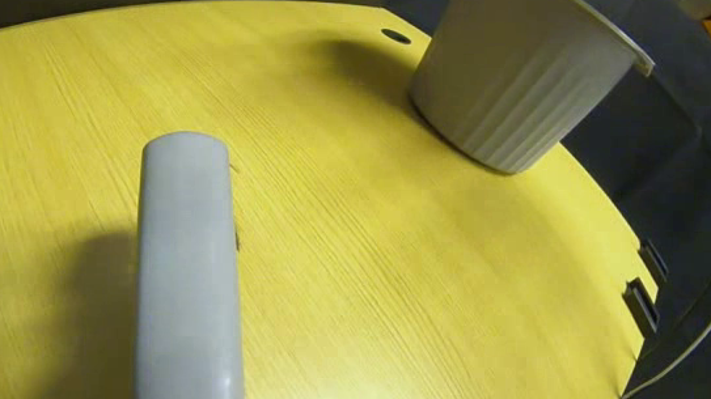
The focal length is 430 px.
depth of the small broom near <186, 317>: 4.4 in
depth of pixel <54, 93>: 10.7 in
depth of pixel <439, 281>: 12.0 in
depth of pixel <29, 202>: 7.8 in
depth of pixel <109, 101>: 11.4 in
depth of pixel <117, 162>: 9.8 in
